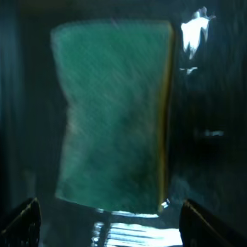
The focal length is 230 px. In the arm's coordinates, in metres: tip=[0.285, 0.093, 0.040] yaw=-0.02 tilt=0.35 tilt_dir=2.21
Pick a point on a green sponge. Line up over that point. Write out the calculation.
Green sponge: at (114, 112)
Spot straight below the gripper: (117, 191)
Error right in the image: about -0.002 m
Error up in the image: about 0.039 m
Image right, in the arm's axes = (cos(yaw), sin(yaw)) = (cos(-0.02), sin(-0.02)) = (1.000, -0.020)
Image up, in the arm's axes = (-sin(yaw), cos(yaw)) = (0.020, 1.000)
Move = error right * image right + error up * image up = -0.002 * (1.000, -0.020) + 0.039 * (0.020, 1.000) = (-0.001, 0.039) m
Goal = tip + move = (0.285, 0.093) + (-0.001, 0.039) = (0.284, 0.132) m
Distance to move = sqrt((-0.001)^2 + 0.039^2) = 0.039 m
Lined up before the move (within 0.02 m)? 0.039 >= 0.02, so no
